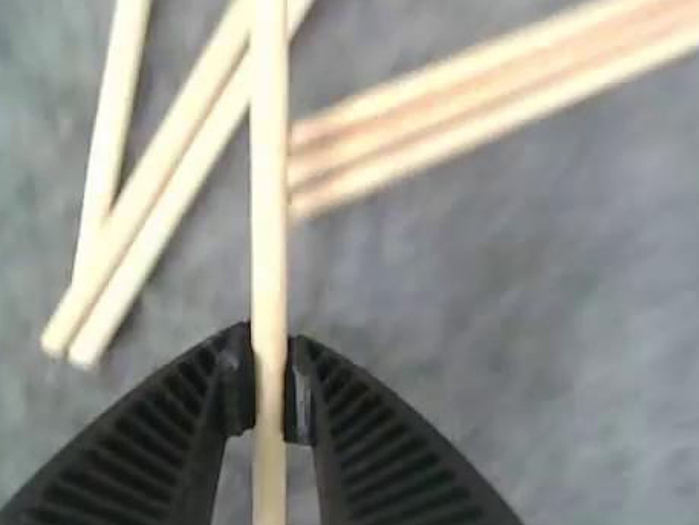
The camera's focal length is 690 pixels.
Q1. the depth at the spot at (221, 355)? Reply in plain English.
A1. The camera depth at the spot at (221, 355) is 11.8 cm.

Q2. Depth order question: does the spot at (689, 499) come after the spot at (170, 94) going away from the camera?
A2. yes

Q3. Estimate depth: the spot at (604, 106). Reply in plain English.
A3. The distance from the camera to the spot at (604, 106) comes out to 16.1 cm.

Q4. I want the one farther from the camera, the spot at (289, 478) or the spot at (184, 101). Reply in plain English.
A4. Between the spot at (289, 478) and the spot at (184, 101), the one lying at greater depth is the spot at (289, 478).

